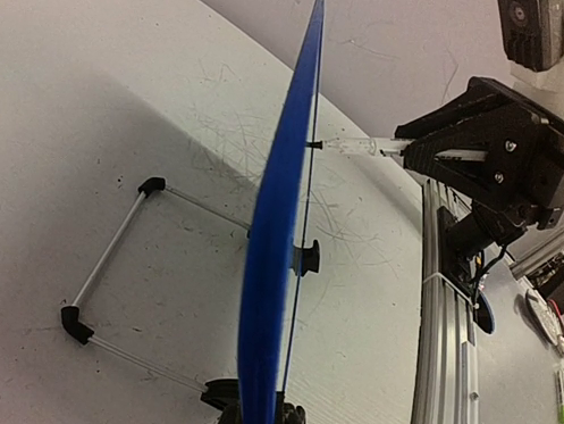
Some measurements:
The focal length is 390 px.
1. quick q: pixel 174,105 under 63cm from the cam?
yep
2. Give the 3D distance separating pixel 463,115 and pixel 208,223. No need to be exact.
approx. 22cm
3. Distance, pixel 353,423 to pixel 174,105? No need to be exact.
approx. 37cm
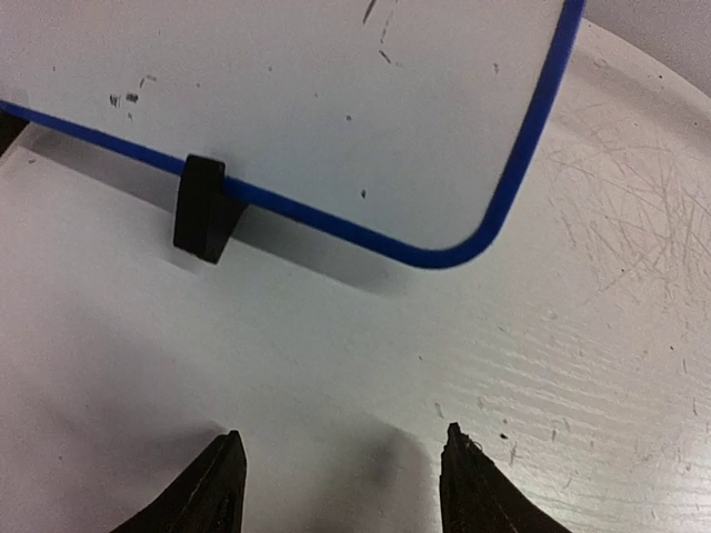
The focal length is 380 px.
4. quick q: pixel 39,300 under 6.1cm from the cam?
nope
5. Give the 3D distance separating pixel 118,267 and pixel 618,203. No need to be exact.
approx. 24cm
6. Distance, pixel 39,300 to pixel 148,426? No need to be exact.
approx. 7cm
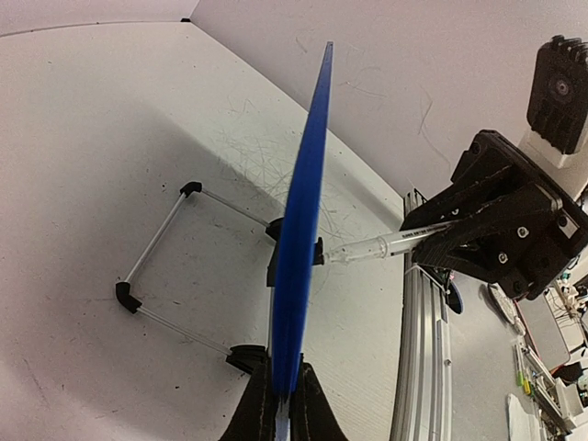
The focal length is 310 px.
7. quick q: pixel 74,272 under 8cm from the cam?
nope
8. Give the 3D distance separating pixel 19,153 and pixel 74,272. No need to be exact.
approx. 14cm
9. Distance, pixel 503,282 to pixel 159,20? No need to be exact.
approx. 80cm
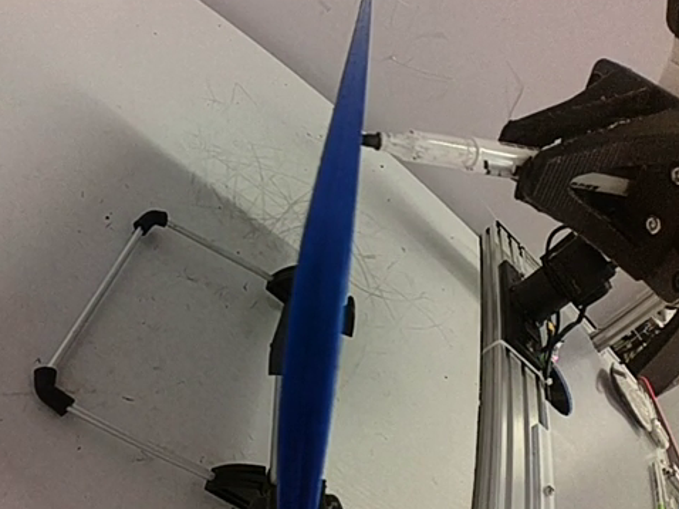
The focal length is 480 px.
10. quick q: pixel 205,10 under 100cm from the cam?
yep
11. Give the 3D distance separating pixel 541,7 and pixel 205,10. No need to be exact.
approx. 51cm
12. Distance, pixel 416,488 to pixel 443,292? No need to be exact.
approx. 27cm
